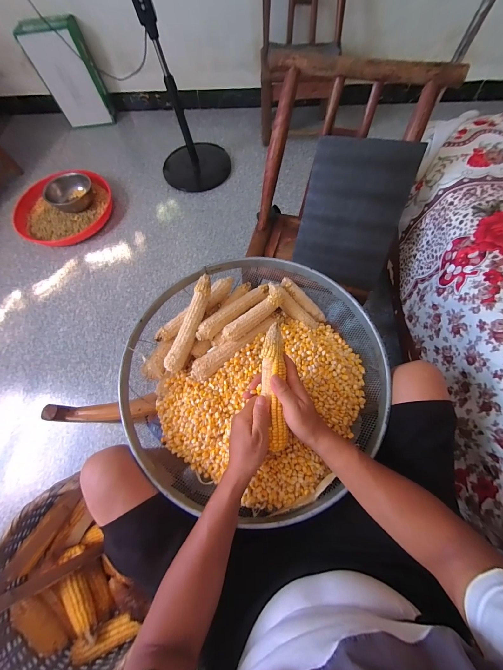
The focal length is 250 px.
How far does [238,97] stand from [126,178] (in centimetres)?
80.9

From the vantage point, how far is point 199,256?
1.18 meters

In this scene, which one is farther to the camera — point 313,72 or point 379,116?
point 379,116

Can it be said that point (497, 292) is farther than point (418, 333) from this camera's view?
No

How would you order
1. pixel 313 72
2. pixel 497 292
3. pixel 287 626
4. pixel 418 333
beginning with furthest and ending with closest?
pixel 418 333, pixel 313 72, pixel 497 292, pixel 287 626

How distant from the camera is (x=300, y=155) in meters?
1.36

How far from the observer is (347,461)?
0.38 meters

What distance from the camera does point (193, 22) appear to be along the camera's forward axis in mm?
1126

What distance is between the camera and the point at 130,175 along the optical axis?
4.561ft

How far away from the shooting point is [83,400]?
0.93 meters

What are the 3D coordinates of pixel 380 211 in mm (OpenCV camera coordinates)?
(324, -312, 639)

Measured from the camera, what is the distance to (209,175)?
54.86 inches

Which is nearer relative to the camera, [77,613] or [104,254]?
[77,613]

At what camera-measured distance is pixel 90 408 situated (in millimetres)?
589

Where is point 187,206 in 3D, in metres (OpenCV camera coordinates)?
(-0.324, -0.649, 1.285)

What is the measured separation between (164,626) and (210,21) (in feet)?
6.40

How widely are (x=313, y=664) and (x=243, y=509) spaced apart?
20.9 cm

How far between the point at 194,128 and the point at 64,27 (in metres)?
0.66

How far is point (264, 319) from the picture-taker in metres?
0.53

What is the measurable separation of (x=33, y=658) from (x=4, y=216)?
1.70 metres

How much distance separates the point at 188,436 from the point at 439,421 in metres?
0.44

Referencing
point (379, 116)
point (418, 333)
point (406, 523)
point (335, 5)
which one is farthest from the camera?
point (379, 116)

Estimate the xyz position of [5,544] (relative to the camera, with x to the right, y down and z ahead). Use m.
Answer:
(-0.509, 0.434, 0.524)
